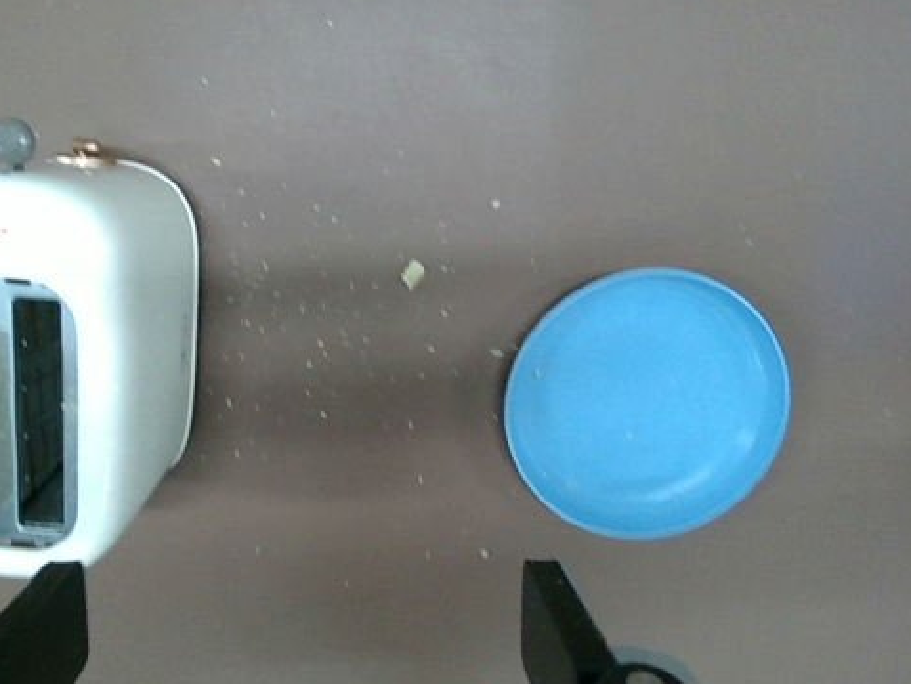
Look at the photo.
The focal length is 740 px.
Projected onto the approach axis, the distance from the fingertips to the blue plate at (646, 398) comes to 0.368 m.
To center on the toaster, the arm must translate left.
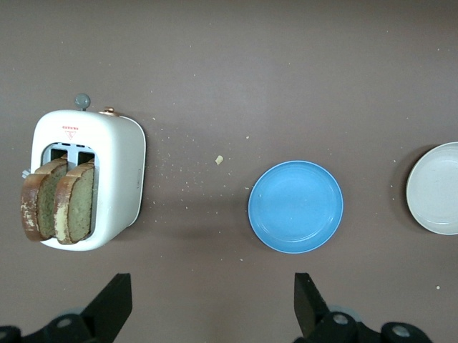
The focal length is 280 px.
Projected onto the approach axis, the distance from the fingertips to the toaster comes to 0.262 m.
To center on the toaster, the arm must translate left.
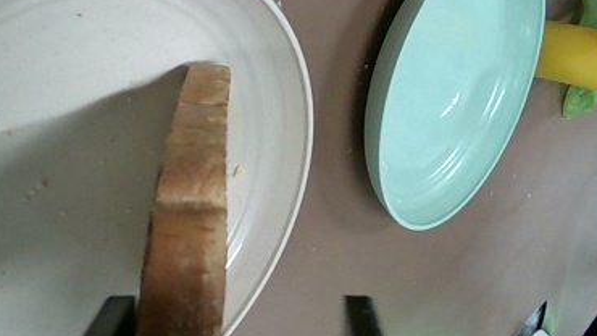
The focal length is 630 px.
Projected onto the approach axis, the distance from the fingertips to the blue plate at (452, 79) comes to 0.274 m.
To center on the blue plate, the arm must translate right.
